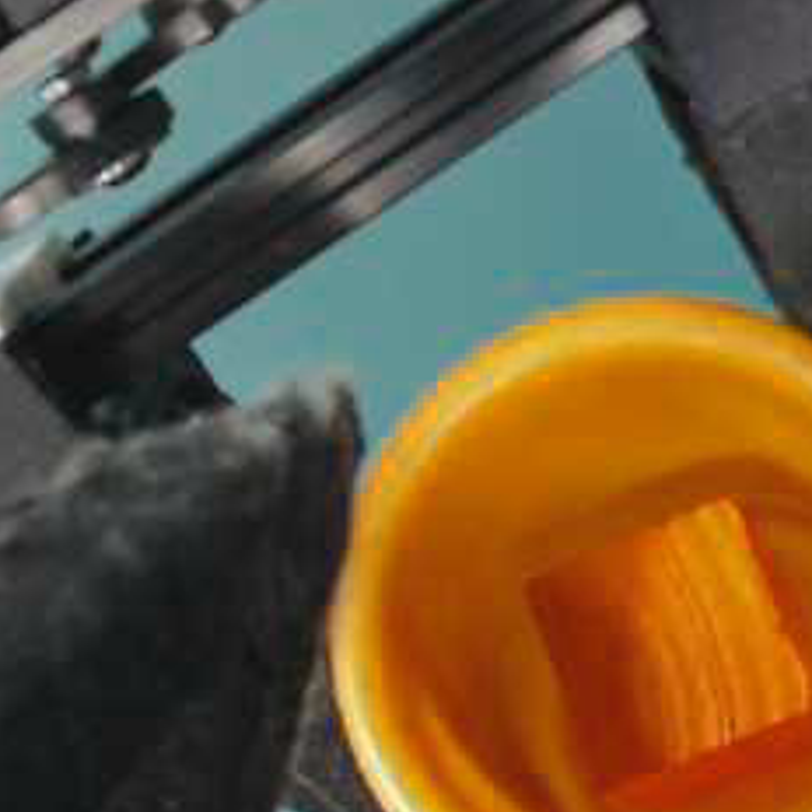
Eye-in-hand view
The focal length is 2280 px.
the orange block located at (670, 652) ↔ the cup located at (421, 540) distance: 1 inch
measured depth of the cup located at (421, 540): 7 inches
